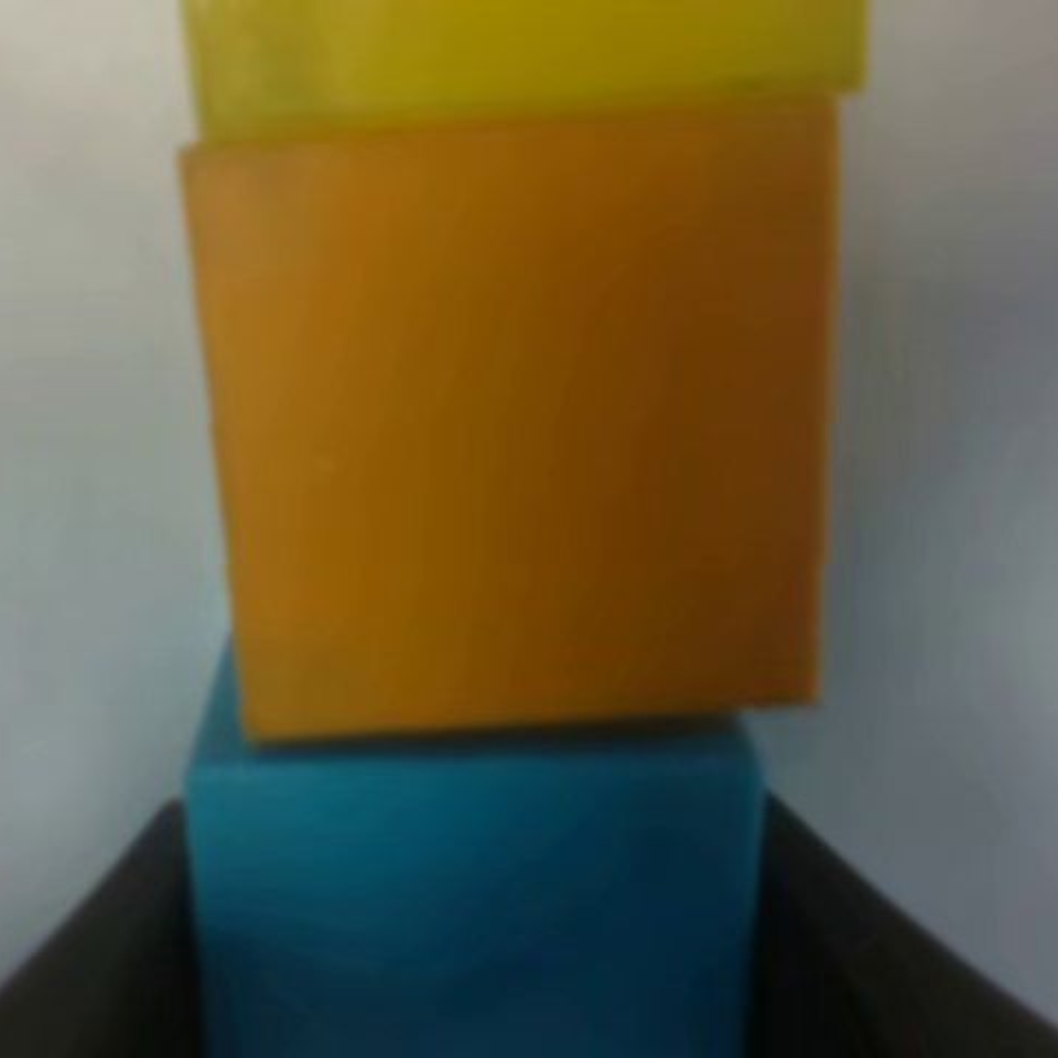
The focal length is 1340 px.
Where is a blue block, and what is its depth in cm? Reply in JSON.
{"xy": [468, 884], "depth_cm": 9.7}
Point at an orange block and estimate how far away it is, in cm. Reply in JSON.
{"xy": [510, 422], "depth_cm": 8.4}
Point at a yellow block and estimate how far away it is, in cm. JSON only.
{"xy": [523, 45], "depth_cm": 7.7}
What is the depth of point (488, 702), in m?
0.091
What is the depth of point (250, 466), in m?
0.086
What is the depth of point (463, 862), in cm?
9.7
